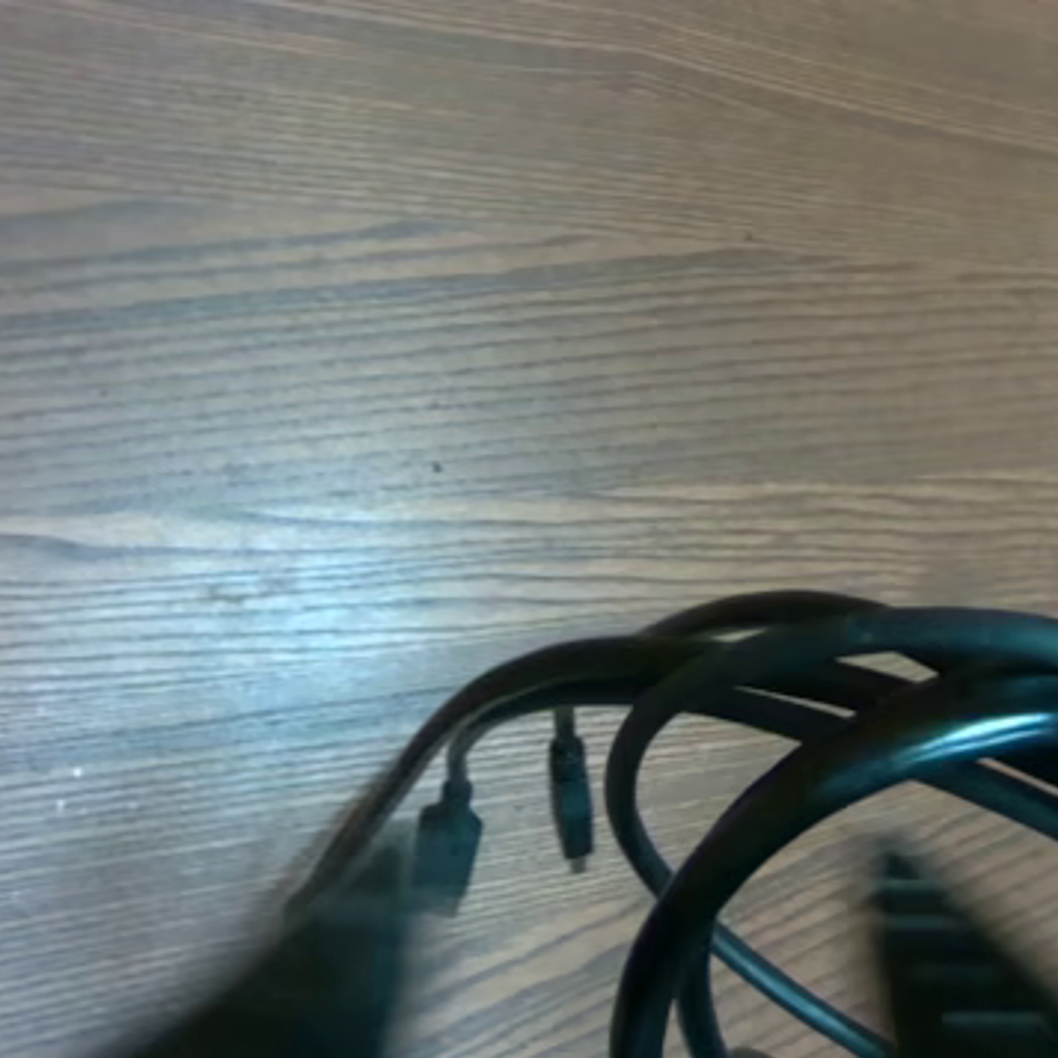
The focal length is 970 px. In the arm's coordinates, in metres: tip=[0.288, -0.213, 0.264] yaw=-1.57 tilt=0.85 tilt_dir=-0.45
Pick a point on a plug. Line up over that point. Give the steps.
Plug: pixel (575, 815)
Going straight down, the gripper lands at: (300, 830)
Error right in the image: about 0.100 m
Error up in the image: about 0.007 m
Image right, in the arm's axes = (cos(yaw), sin(yaw)) = (cos(-1.57), sin(-1.57)) = (0.001, -1.000)
Image up, in the arm's axes = (-sin(yaw), cos(yaw)) = (1.000, 0.001)
Move = error right * image right + error up * image up = 0.100 * (0.001, -1.000) + 0.007 * (1.000, 0.001) = (0.007, -0.100) m
Goal = tip + move = (0.288, -0.213) + (0.007, -0.100) = (0.295, -0.313) m
Length of the move = sqrt(0.007^2 + (-0.100)^2) = 0.100 m
Lined up before the move (within 0.02 m)? 0.100 >= 0.02, so no
